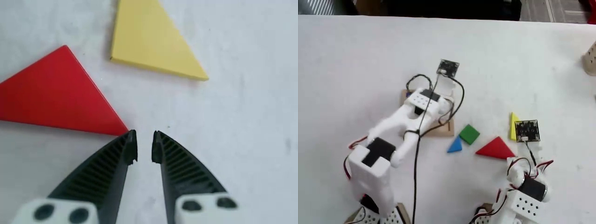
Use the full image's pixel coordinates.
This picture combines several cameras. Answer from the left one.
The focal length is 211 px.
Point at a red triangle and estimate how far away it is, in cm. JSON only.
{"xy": [56, 93], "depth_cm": 12.4}
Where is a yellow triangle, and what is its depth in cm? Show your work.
Location: (149, 42)
Endpoints: (156, 71), (168, 16)
Apparent span = √((168 − 156)² + (71 − 16)²) = 56 px
Physical span ≈ 3.7 cm
Distance = focal length × physical span ÷ apparent span = 211 × 3.7 ÷ 56 = 13.9 cm
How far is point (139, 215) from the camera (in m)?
0.14
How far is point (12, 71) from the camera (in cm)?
12.7
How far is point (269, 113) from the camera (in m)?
0.17
